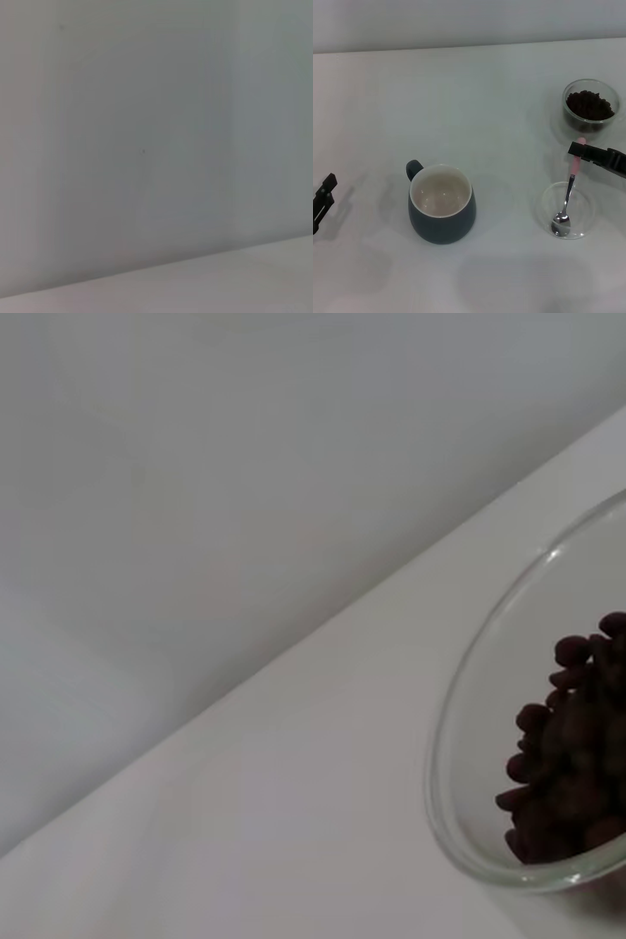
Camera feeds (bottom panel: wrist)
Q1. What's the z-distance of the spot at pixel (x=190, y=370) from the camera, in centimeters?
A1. approximately 44.9 centimeters

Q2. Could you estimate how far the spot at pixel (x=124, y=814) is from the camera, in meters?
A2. approximately 0.598 meters

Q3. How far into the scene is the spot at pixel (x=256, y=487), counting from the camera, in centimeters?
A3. approximately 48.9 centimeters

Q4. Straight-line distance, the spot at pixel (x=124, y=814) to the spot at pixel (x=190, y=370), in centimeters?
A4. approximately 26.7 centimeters

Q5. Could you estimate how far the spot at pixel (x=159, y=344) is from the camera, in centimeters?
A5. approximately 44.3 centimeters

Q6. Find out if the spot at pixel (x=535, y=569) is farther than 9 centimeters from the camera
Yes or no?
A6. yes

